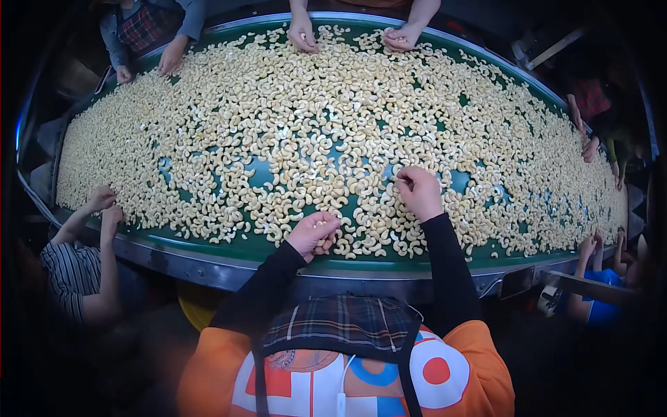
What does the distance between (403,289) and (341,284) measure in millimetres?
134

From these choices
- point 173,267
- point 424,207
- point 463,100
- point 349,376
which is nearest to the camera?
point 349,376

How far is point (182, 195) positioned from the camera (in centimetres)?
43.0

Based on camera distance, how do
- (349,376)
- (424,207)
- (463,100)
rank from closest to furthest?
(349,376) → (424,207) → (463,100)

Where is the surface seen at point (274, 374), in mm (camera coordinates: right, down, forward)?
(-62, 159, 157)

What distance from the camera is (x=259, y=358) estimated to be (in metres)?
0.18

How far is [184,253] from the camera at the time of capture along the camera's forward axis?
1.323ft

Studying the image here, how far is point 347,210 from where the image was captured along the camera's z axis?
0.44 metres

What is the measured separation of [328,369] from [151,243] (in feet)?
1.81

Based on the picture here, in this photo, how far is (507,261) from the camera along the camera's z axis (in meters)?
0.45

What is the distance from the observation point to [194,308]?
2.630 ft

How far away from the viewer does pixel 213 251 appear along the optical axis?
0.42 metres

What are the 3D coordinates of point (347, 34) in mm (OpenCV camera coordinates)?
(26, -491, 443)

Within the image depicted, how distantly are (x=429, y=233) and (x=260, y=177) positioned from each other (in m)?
0.36

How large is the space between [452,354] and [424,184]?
0.913 feet

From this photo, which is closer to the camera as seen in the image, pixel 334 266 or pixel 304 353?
pixel 304 353

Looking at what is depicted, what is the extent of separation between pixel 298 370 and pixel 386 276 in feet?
1.03

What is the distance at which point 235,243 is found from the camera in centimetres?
43.1

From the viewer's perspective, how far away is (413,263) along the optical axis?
0.45 meters

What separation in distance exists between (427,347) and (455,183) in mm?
388

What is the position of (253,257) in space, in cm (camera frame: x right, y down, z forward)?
(-18.2, 9.7, 42.3)

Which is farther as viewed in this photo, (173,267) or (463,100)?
(463,100)
